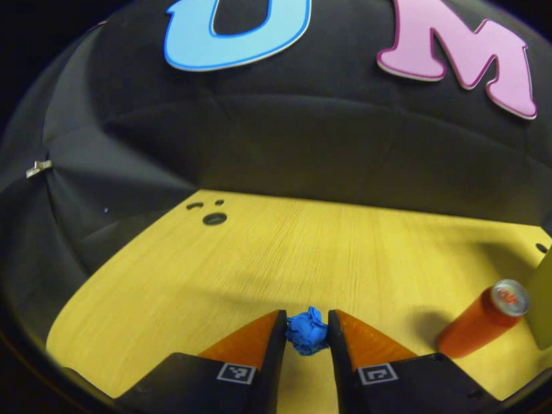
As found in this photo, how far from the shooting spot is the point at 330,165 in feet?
1.307

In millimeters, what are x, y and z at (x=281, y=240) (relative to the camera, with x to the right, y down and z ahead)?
(8, 66, 365)

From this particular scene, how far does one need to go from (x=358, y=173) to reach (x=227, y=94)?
310 mm

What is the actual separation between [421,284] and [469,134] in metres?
0.318

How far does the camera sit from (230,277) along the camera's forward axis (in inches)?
11.25

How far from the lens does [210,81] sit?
1.103ft

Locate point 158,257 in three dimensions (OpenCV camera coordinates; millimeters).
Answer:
(-209, 95, 326)

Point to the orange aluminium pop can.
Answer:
(480, 318)

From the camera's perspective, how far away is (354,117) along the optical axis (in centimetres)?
32.3

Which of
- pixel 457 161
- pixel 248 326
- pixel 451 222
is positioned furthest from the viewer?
pixel 451 222

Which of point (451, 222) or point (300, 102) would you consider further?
point (451, 222)

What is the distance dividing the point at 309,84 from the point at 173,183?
43.1 centimetres

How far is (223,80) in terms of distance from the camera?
33.2 cm

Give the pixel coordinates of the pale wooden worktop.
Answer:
(305, 258)

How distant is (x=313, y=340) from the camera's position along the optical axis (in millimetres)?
107

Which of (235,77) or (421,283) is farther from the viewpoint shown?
(235,77)

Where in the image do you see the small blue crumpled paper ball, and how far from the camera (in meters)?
(307, 330), 0.114 meters

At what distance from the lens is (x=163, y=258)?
0.324 meters

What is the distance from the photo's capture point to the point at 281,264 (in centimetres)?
30.9

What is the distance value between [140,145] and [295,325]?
574 millimetres
